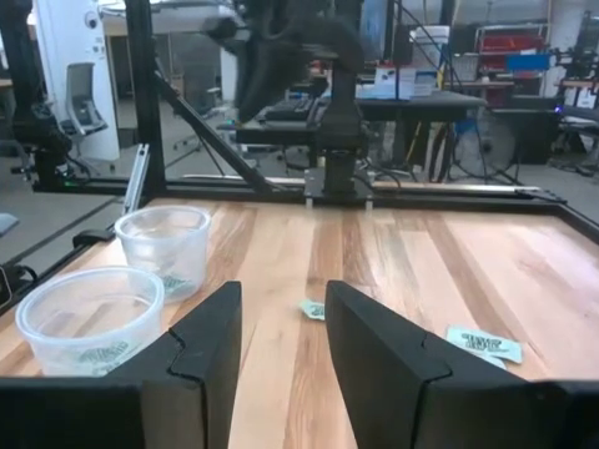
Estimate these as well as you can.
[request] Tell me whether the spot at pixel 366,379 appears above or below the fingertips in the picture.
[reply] below
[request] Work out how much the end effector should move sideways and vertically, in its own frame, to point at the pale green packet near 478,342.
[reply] right: 208 mm, then down: 179 mm
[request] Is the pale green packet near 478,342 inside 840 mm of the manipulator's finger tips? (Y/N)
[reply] Y
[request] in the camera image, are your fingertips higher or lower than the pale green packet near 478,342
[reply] higher
